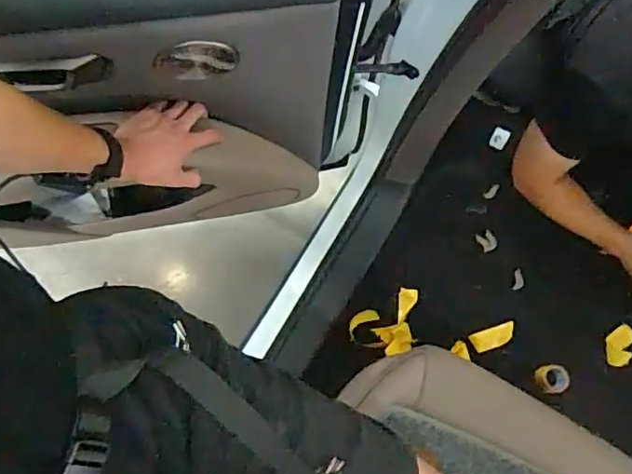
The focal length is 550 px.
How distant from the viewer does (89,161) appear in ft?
1.884

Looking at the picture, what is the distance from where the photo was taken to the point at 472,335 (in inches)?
44.82

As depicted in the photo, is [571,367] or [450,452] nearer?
[450,452]

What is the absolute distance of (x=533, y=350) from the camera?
1.166m

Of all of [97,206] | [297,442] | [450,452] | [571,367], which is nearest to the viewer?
[297,442]

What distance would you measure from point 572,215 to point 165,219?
2.652 ft

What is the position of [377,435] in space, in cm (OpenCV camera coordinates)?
(6.7, 21.9, 62.2)

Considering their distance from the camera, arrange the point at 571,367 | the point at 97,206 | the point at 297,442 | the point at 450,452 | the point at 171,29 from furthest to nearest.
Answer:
the point at 571,367 > the point at 97,206 > the point at 450,452 > the point at 297,442 > the point at 171,29

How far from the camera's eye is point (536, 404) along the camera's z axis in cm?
78.9

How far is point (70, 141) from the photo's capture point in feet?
1.716

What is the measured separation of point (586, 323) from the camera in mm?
1147

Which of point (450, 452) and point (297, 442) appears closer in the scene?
point (297, 442)

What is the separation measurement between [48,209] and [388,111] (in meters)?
0.663

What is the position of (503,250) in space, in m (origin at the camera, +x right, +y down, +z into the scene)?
(0.394, 0.028, 1.179)

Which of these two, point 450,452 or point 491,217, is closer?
point 450,452

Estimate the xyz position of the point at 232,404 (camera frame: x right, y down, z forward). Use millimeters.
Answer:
(-86, 170, 567)

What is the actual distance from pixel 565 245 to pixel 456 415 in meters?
0.554

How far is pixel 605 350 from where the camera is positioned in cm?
113.7

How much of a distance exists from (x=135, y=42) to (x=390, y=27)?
1.479 ft

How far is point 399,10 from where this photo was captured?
0.796 meters

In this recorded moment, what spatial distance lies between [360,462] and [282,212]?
99.7cm

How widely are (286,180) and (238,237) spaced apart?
0.656 metres

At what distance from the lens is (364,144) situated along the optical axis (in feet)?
3.697
